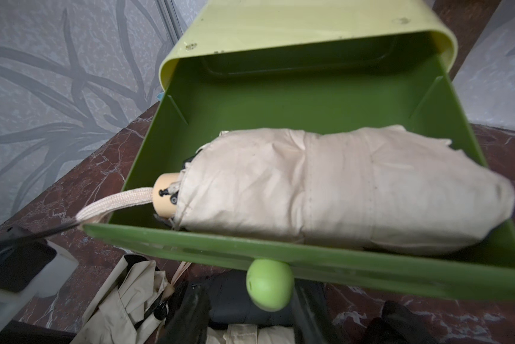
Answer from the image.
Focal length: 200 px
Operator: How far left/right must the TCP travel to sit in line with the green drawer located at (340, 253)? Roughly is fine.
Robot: Right: 3 cm
